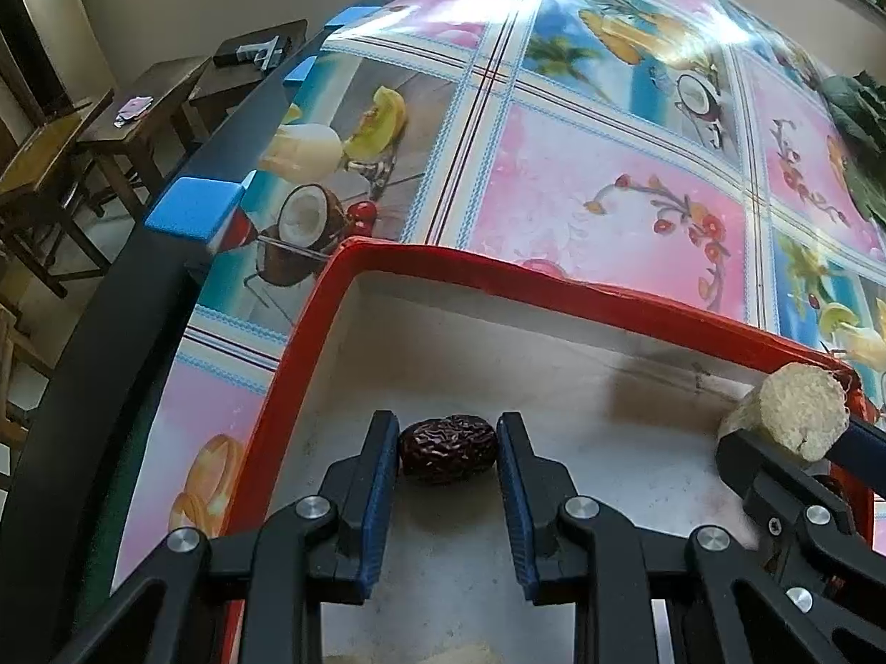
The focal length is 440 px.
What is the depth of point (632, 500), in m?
0.115
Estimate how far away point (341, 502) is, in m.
0.081
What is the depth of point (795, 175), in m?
0.187
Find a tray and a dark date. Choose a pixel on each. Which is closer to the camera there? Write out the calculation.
Tray: pixel (621, 383), depth ≈ 13.2 cm
Dark date: pixel (453, 447), depth ≈ 10.7 cm
Compare the depths: 10.7 < 13.2
Answer: dark date
